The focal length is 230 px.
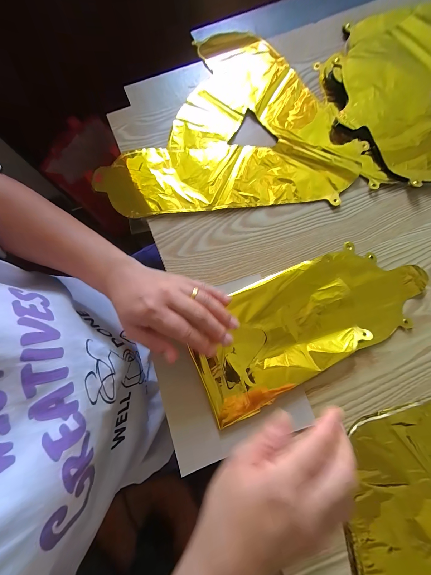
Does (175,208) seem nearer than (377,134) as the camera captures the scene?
Yes

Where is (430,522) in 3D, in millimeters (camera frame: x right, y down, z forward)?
(230, 251, 241)

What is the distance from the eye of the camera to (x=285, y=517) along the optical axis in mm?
151

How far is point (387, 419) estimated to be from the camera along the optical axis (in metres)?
0.262

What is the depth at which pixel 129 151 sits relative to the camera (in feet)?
1.114

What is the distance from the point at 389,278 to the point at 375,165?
0.587 ft

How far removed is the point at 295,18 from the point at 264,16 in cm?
8.0

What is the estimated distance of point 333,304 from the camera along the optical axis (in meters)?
0.296

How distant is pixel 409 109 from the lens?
35.6 centimetres

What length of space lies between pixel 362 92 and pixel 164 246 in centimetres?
39.7

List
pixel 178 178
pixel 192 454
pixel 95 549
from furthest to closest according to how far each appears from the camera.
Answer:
pixel 95 549 → pixel 178 178 → pixel 192 454

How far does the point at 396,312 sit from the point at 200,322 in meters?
0.260

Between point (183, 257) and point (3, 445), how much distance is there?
0.781ft

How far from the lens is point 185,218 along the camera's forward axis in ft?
1.054

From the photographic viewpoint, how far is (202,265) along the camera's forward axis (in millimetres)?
308

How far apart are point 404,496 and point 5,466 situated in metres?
0.372

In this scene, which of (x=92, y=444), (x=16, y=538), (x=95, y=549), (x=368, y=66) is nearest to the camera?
(x=16, y=538)

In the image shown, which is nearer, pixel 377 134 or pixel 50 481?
pixel 50 481

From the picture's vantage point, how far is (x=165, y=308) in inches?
8.64

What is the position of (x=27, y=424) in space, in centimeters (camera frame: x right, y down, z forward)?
(-13.8, 10.1, 16.6)

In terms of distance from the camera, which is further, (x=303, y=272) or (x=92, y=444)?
(x=303, y=272)

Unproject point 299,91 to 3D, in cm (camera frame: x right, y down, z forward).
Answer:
(13.9, -32.3, 37.3)

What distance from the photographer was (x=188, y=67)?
0.385m
